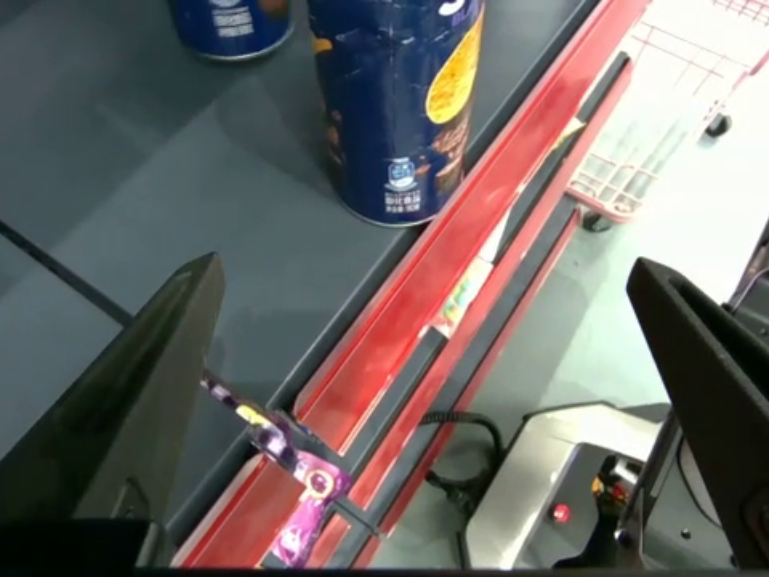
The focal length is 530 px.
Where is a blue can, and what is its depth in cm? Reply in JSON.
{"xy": [396, 48], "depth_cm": 17.5}
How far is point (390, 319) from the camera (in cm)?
24.9
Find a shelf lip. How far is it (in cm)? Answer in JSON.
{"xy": [370, 353], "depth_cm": 24.4}
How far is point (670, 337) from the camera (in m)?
0.112
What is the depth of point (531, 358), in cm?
119.5
